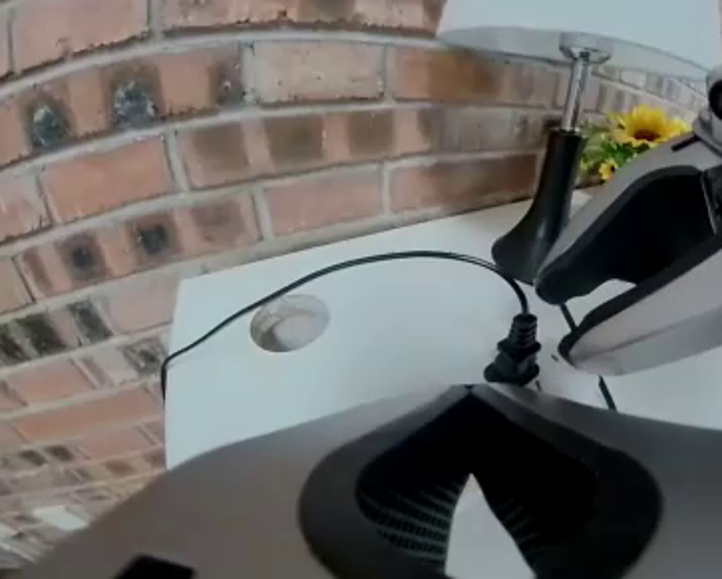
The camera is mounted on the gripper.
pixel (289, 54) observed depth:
19.6 cm.
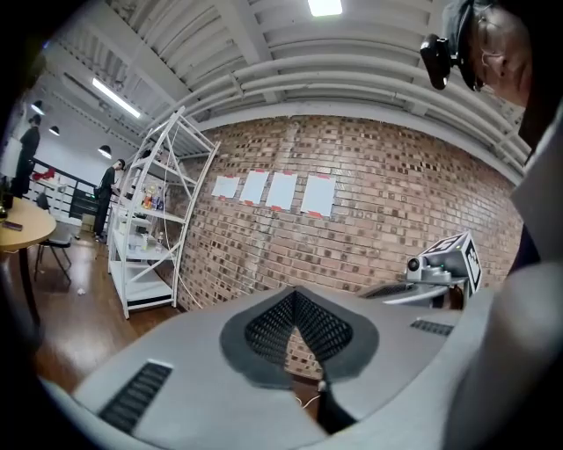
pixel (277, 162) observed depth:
107.1 cm.
